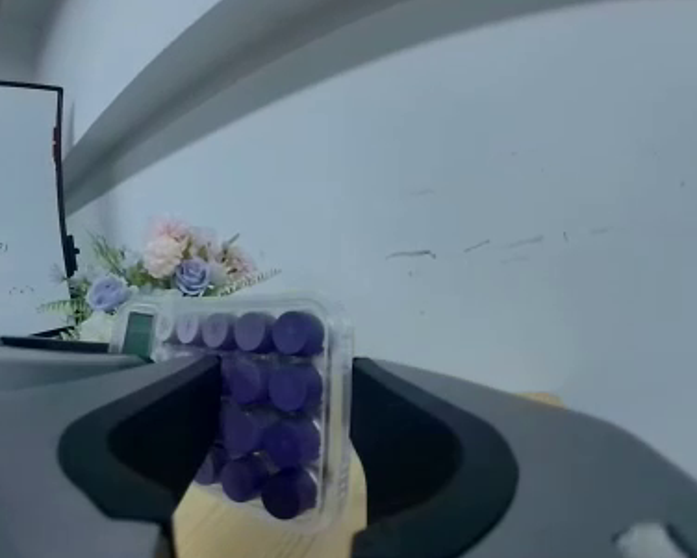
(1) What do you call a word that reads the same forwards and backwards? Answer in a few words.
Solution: A palindrome
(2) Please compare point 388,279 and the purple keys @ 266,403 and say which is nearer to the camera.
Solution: purple keys @ 266,403
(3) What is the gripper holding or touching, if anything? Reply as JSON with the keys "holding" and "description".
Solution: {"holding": true, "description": "a clear-cased device that looks like a calculator, with round purple buttons"}
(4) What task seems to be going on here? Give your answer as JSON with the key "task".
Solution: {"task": "picking up or moving a calculator-like device with a gripper"}
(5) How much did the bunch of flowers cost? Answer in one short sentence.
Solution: I can't tell the price of the flowers from the photo.
